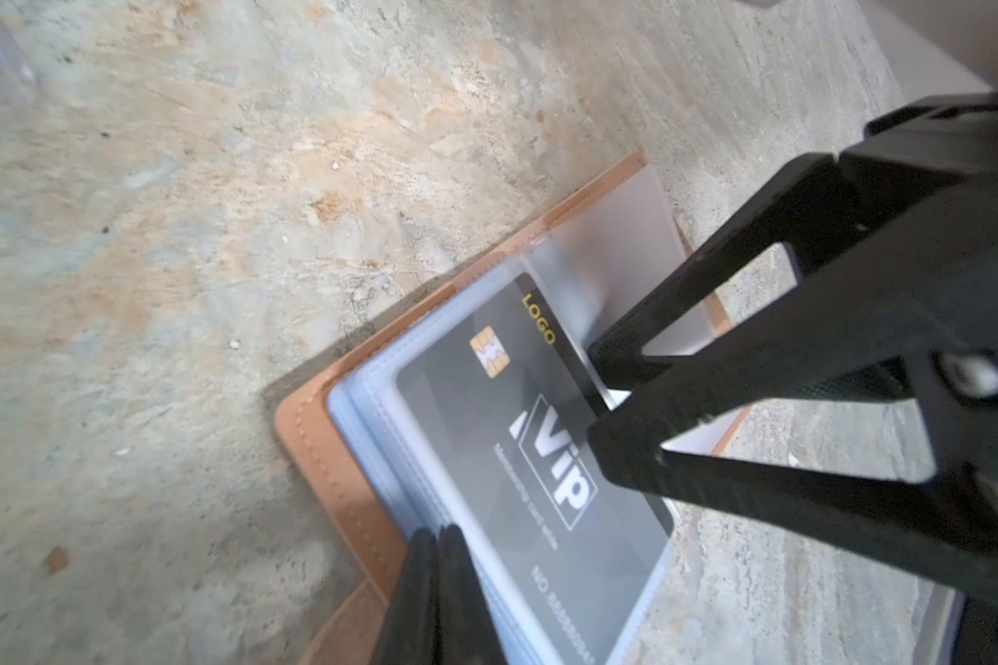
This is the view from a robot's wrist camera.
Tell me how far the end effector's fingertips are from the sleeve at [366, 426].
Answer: Approximately 0.03 m
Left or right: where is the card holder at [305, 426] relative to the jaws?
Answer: Left
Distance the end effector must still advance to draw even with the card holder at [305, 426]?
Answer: Approximately 0.01 m
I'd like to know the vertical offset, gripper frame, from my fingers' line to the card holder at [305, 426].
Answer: Up by 0.02 m
